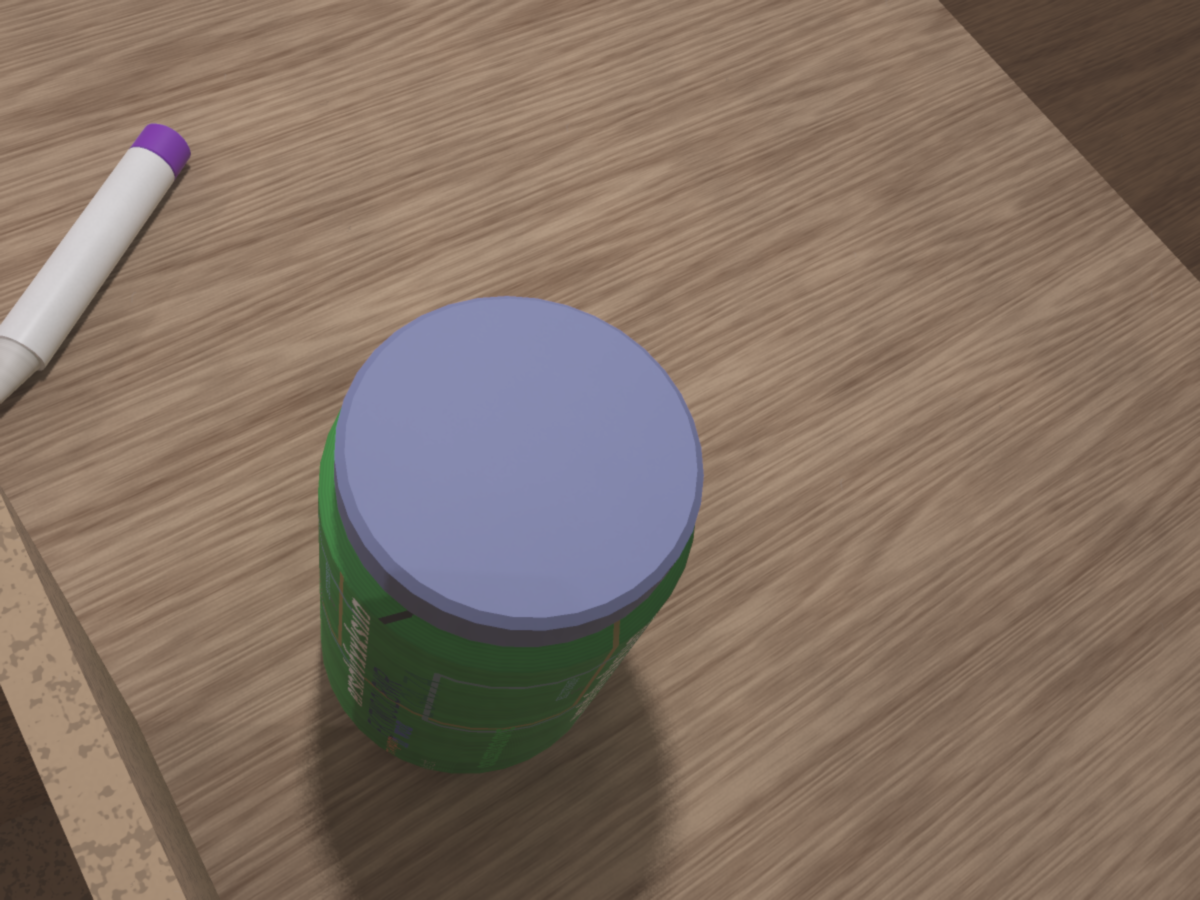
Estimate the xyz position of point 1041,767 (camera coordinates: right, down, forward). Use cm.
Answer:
(14.2, 10.2, 38.0)

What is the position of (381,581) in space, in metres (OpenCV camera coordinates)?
(-0.044, 0.027, 0.240)

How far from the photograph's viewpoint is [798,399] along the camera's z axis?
0.42 metres

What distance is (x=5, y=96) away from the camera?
0.41 m

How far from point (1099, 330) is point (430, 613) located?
0.34 meters

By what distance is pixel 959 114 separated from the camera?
50.8 cm

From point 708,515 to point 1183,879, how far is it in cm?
18.7

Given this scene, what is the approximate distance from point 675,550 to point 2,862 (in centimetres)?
20.0

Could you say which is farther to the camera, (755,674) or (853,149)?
(853,149)

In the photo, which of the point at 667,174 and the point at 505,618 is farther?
the point at 667,174

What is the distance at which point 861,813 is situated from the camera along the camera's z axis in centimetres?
36.1

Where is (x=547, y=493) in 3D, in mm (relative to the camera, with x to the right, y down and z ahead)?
(-11, 9, 245)

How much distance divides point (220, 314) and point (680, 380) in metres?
0.16

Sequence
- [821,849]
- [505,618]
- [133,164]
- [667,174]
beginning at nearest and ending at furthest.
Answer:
1. [505,618]
2. [821,849]
3. [133,164]
4. [667,174]

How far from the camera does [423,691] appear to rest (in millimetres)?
270

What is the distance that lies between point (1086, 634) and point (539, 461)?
0.808 ft

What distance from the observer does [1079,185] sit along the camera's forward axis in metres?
0.50

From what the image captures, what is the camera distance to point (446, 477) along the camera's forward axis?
9.52 inches

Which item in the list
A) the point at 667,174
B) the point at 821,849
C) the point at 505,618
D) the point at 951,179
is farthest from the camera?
the point at 951,179

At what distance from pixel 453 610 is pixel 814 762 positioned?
177mm

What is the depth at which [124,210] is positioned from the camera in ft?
1.26

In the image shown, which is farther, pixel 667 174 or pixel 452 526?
pixel 667 174

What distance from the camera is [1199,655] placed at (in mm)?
411
